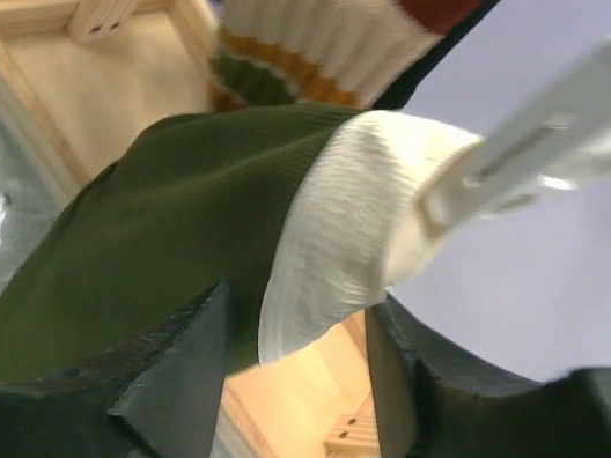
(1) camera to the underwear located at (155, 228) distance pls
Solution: 162 millimeters.
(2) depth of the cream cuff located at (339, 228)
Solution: Somewhere near 118 millimeters.
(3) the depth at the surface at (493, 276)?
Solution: Somewhere near 597 millimeters.
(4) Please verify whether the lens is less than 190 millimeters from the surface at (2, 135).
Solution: no
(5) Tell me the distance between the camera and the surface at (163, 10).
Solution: It's 514 millimeters away.
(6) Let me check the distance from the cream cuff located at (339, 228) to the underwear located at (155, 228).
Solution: Straight line: 76 millimeters.
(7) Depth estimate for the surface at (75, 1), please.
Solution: Estimated at 405 millimeters.
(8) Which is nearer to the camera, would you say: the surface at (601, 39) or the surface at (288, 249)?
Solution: The surface at (288, 249) is closest.
